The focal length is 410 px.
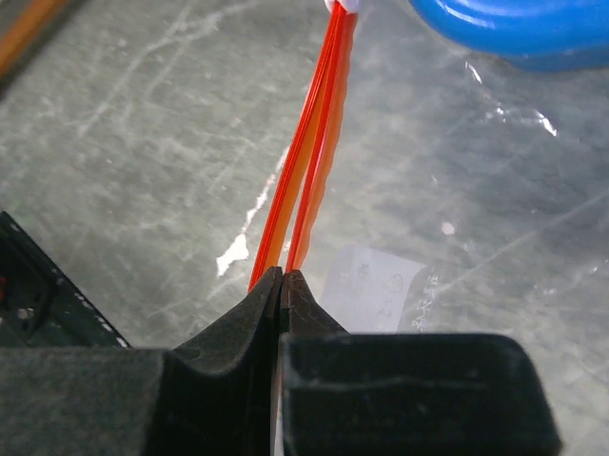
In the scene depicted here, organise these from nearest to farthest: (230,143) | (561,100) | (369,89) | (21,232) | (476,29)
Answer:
1. (476,29)
2. (561,100)
3. (369,89)
4. (230,143)
5. (21,232)

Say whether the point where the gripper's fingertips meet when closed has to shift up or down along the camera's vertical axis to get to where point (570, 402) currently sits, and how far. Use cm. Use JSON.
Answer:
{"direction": "down", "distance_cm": 7.4}

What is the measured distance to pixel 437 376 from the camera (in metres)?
0.032

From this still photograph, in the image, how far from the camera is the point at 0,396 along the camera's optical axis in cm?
3.1

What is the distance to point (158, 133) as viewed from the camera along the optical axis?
1.096 feet

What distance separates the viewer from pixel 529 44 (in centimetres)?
11.8

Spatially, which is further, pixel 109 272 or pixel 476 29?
pixel 109 272

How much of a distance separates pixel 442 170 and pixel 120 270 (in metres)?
0.272

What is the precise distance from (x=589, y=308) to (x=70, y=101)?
1.415 feet

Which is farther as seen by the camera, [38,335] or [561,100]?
[38,335]

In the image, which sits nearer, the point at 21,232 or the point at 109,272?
the point at 109,272

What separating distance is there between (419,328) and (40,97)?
1.329 feet

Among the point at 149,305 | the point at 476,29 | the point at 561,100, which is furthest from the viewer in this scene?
the point at 149,305

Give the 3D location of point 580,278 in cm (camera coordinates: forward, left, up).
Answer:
(21.6, -14.5, -2.7)

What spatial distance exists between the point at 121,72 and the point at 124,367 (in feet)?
1.243

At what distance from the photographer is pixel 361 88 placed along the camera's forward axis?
0.265 meters

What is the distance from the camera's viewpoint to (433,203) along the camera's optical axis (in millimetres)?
247

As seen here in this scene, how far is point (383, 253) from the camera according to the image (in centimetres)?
25.9

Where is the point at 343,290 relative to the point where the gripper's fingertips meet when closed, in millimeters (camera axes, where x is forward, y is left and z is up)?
(121, -33, -23)

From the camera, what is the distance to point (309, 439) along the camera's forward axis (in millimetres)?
29

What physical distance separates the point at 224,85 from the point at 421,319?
0.217m

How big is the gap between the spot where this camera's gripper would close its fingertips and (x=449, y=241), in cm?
13.2

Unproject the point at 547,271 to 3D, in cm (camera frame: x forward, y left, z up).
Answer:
(22.2, -13.1, -2.3)

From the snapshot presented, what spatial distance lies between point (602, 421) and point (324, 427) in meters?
0.252

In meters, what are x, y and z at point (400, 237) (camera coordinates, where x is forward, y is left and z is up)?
(0.255, -0.059, -0.006)

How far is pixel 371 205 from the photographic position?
262 millimetres

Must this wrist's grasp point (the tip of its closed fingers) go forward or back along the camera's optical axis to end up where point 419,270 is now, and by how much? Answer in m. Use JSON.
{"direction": "forward", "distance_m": 0.101}
